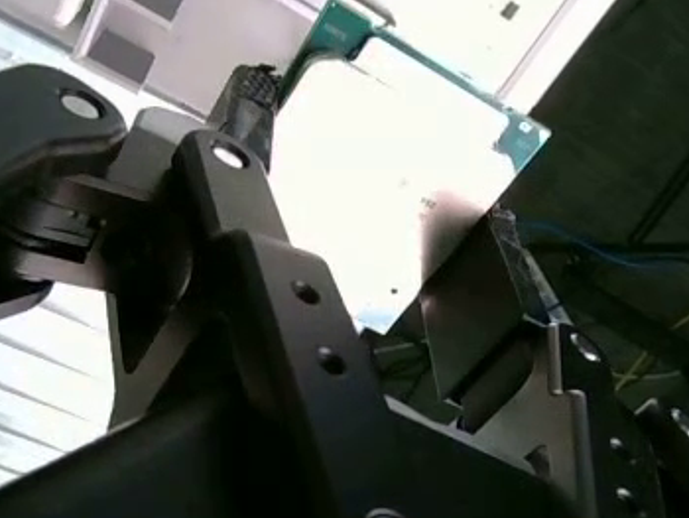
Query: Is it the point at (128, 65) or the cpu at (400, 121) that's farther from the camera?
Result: It's the point at (128, 65).
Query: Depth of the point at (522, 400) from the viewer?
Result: 12.1 centimeters from the camera.
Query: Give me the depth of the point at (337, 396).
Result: The camera is 7.9 centimeters from the point at (337, 396).
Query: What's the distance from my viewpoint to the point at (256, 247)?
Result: Close to 9.3 centimeters.
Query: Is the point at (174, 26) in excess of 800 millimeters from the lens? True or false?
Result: False.
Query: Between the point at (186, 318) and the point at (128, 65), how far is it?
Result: Close to 28.7 centimeters.
